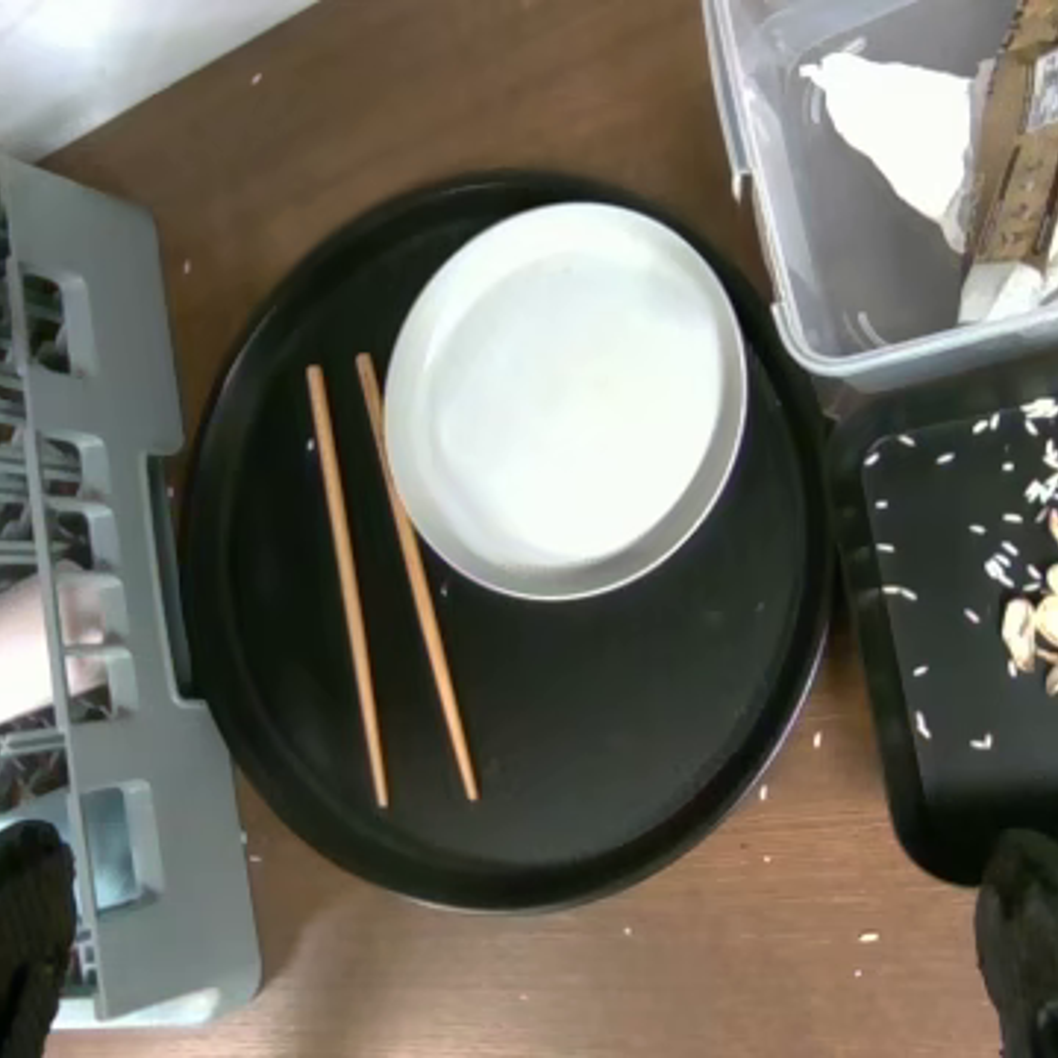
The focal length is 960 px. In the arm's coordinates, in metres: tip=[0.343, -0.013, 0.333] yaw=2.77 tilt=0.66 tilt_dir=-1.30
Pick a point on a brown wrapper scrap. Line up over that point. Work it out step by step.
Brown wrapper scrap: at (1021, 133)
Where the gripper would land: (863, 677)
Gap right in the image ~ 0.064 m
Gap up in the image ~ 0.204 m
Image right, in the arm's axes = (cos(yaw), sin(yaw)) = (cos(2.77), sin(2.77)) = (-0.932, 0.363)
Image up, in the arm's axes = (-sin(yaw), cos(yaw)) = (-0.363, -0.932)
Move = gap right * image right + gap up * image up = 0.064 * (-0.932, 0.363) + 0.204 * (-0.363, -0.932) = (-0.134, -0.167) m
Target = tip + move = (0.343, -0.013) + (-0.134, -0.167) = (0.209, -0.180) m
Distance to move = sqrt((-0.134)**2 + (-0.167)**2) = 0.214 m
Lined up before moving (within 0.02 m)? 0.214 >= 0.02, so no
